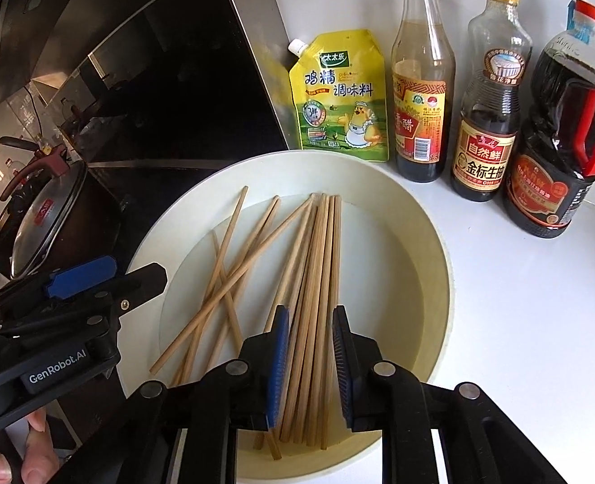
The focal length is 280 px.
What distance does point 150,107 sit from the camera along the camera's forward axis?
0.392 metres

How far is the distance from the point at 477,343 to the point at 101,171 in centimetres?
92.0

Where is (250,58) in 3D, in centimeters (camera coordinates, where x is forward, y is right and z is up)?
(25.2, -5.4, 20.1)

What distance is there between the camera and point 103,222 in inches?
11.57

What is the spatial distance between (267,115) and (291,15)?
14.1 centimetres

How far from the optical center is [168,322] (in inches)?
10.41

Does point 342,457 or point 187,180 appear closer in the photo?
point 342,457

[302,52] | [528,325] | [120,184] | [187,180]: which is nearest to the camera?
[528,325]

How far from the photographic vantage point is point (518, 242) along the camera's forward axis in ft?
0.768

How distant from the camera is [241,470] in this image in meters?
0.133

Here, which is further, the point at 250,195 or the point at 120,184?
the point at 120,184

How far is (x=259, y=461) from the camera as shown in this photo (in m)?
0.154

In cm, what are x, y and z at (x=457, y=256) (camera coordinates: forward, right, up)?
(24.9, 16.3, -1.3)

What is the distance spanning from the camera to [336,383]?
19.5cm

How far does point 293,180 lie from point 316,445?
255 mm

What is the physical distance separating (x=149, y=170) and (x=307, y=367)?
529 mm

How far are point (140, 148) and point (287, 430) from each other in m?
0.599

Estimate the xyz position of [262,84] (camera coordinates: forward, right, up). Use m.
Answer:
(0.280, -0.042, 0.181)

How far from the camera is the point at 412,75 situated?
8.27 inches

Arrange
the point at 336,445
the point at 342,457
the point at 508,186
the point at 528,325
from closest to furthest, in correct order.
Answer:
the point at 342,457, the point at 336,445, the point at 528,325, the point at 508,186

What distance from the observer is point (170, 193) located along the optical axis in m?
0.446

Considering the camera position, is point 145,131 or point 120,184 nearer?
point 145,131

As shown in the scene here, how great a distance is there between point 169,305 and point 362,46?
368 millimetres
